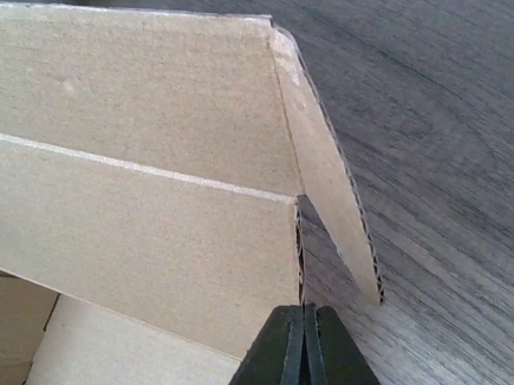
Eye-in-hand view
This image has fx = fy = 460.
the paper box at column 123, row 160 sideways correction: left by 4.9 cm
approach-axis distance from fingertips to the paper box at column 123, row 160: 4.3 cm
